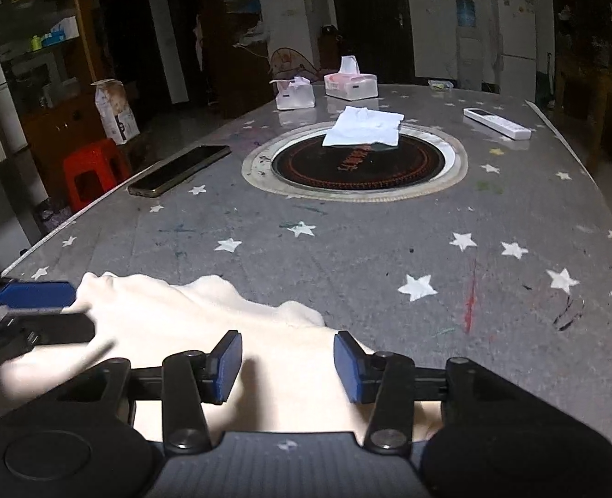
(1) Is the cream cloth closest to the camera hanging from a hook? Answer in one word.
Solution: No
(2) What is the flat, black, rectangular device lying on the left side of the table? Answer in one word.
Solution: Phone
(3) What's the z-distance of point (217, 114) from the camera? Answer in a sentence.
Solution: From the viewpoint of this photo, point (217, 114) is 380.5 cm away.
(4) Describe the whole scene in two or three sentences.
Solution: A large table with a grey, star-patterned surface fills most of the view, with a cream cloth lying near the black gripper in the foreground. A dark round panel with a pale rim sits in the tabletop, with a folded white sheet on it and a phone, tissue packs and a slim white object around it. Behind the table is a dim room with a red stool, cabinets and doorways.
(5) Looking at this photo, would you say point (405, 259) is nearer to the camera than the point @ (497, 123)? Yes or no?
Solution: yes
(6) Order the white cloth @ (363, 126) and the phone @ (180, 170) by distance to the camera: which is closest? Answer in a sentence.
Solution: Out of the white cloth @ (363, 126) and the phone @ (180, 170), closest to the camera is the phone.
(7) Can you tell how far point (503, 26) is from the camera? Answer in a sentence.
Solution: Relative to the camera, point (503, 26) sits at a depth of 287.2 cm.
